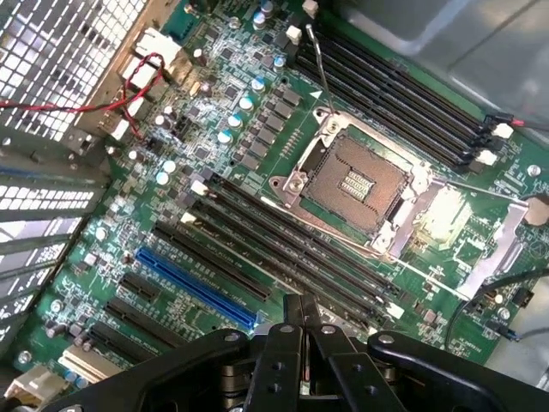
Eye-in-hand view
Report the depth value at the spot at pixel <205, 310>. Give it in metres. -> 0.232
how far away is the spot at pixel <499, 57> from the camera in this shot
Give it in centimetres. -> 18.4
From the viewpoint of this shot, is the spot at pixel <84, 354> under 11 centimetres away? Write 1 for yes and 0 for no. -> 0
